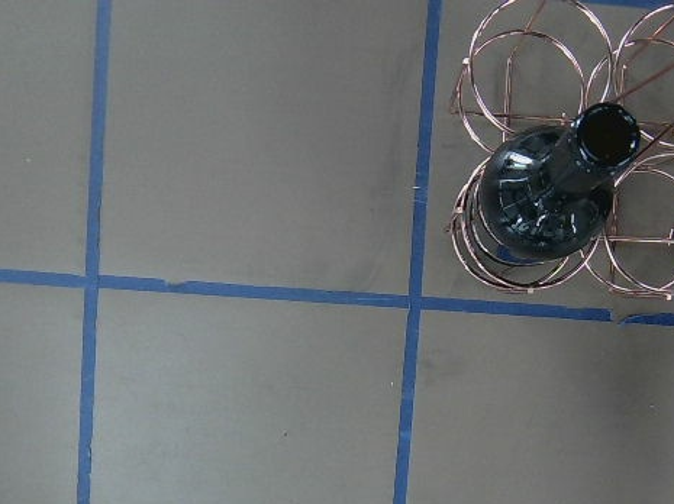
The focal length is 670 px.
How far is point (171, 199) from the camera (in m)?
0.503
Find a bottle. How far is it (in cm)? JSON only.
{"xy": [547, 189], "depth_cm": 33.0}
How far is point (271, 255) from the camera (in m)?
0.510
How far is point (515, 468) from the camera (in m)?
0.532
